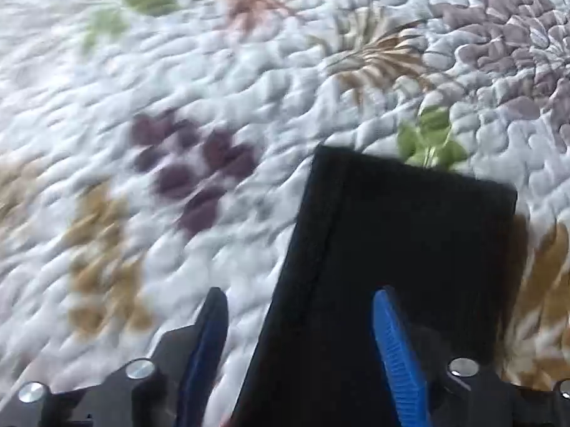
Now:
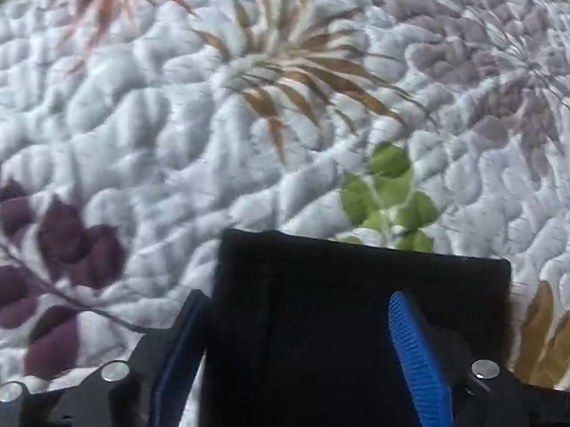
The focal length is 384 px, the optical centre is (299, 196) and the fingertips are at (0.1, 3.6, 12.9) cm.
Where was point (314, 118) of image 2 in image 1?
[383, 90]
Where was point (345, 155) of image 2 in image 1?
[402, 113]
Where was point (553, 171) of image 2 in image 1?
out of view
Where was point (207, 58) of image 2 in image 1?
[316, 53]
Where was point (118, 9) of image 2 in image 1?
[257, 21]
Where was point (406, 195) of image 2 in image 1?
[443, 141]
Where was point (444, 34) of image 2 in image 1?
[489, 36]
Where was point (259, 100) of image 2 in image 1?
[348, 78]
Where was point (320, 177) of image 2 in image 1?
[384, 125]
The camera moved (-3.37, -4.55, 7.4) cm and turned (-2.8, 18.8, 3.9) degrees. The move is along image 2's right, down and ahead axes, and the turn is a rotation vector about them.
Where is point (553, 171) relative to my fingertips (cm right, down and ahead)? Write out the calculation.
Same point in image 1: out of view, so can't triangulate
Estimated depth ~ 18.5 cm
Right of the camera ~ 14.5 cm
Down from the camera ~ -1.4 cm
Offset = (right, down, depth) - fingertips = (14.5, -1.4, 18.5) - (0.1, 3.6, 12.9) = (14.4, -5.0, 5.6) cm
Would the fingertips close on that exact spot? no
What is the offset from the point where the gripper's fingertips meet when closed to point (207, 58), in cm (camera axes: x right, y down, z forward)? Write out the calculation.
Same point in image 1: (316, 53)
Lens distortion: too large to triangulate
Estimated depth ~ 14.9 cm
Right of the camera ~ -3.8 cm
Down from the camera ~ -5.7 cm
Offset = (right, down, depth) - fingertips = (-3.8, -5.7, 14.9) - (0.1, 3.6, 12.9) = (-3.9, -9.3, 2.0) cm
Would the fingertips close on that exact spot? no
